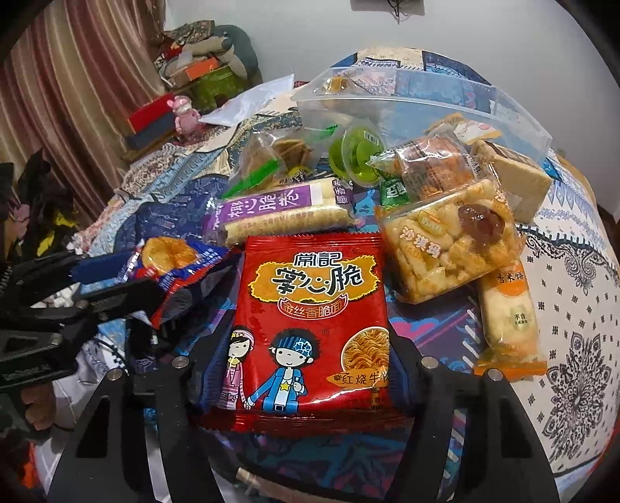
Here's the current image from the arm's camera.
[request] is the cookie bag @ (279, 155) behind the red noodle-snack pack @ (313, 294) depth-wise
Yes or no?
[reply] Yes
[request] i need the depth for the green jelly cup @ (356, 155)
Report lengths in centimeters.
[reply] 18.1
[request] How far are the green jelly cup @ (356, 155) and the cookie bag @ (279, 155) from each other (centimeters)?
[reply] 6.2
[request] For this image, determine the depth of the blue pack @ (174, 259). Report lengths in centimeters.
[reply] 13.4
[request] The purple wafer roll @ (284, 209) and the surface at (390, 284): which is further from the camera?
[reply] purple wafer roll @ (284, 209)
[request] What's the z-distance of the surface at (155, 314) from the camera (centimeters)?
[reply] 11.5
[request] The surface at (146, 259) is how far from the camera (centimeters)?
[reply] 12.3
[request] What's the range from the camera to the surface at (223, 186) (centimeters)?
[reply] 25.9
